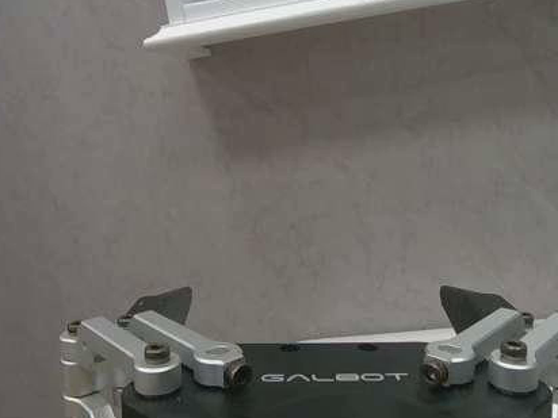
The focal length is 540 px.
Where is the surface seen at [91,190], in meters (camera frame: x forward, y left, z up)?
(0.683, 0.240, 0.025)

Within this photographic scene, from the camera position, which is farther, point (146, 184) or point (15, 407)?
point (15, 407)

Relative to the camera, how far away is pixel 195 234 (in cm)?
67.2

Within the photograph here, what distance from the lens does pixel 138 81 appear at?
0.64 m

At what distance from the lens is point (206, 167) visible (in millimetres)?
651

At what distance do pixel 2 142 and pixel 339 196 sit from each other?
44.3 centimetres

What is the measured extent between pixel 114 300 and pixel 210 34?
389 mm

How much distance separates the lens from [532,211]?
0.60m

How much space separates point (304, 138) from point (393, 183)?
0.385ft

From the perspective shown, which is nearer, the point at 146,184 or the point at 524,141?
the point at 524,141

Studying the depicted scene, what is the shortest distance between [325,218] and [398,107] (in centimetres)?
15.6

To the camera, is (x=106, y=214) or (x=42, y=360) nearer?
(x=106, y=214)

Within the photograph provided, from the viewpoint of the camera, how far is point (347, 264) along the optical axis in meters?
0.65

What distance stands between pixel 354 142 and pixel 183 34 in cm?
23.2

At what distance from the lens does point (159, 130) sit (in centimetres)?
65.2

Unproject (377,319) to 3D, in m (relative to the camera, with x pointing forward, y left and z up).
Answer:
(0.657, -0.120, -0.135)

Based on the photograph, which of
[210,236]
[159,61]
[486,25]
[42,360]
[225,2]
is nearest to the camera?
[225,2]

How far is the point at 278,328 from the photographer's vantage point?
680 mm

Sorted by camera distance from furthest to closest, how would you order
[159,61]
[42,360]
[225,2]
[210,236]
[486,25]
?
[42,360] > [210,236] > [159,61] > [486,25] > [225,2]

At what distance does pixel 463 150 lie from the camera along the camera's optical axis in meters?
0.60

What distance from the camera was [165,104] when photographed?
25.34 inches

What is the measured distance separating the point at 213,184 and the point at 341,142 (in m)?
0.17

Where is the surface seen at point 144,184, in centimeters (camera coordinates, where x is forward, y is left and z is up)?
(67.0, 16.9, 3.1)
